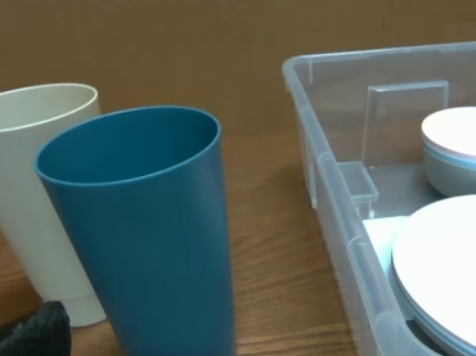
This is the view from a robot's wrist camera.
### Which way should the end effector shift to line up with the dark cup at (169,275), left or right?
To line up with the dark cup at (169,275), the gripper must shift left.

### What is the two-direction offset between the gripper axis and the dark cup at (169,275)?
The alignment correction needed for the dark cup at (169,275) in the gripper frame is 5.2 cm to the left and 5.9 cm down.

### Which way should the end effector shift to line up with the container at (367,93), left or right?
To line up with the container at (367,93), the gripper must shift right.

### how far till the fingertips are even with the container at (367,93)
Projected onto the approach axis, the distance from the fingertips to the container at (367,93) comes to 38.0 cm.

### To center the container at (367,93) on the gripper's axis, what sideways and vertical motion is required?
To line the gripper up with the container at (367,93) in its own frame, it should move 9.7 cm to the right and 4.7 cm down.

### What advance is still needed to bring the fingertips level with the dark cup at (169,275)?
The fingertips would draw even with the dark cup at (169,275) after a forward move of 8.8 cm.

